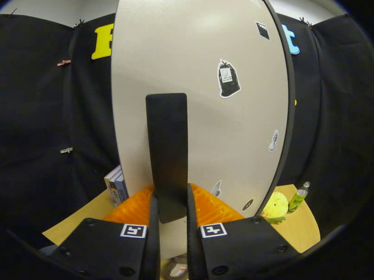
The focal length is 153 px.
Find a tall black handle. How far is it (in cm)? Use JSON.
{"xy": [167, 136], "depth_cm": 11.1}
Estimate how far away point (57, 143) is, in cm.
71.6
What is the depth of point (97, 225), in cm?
6.2
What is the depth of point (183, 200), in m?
0.12
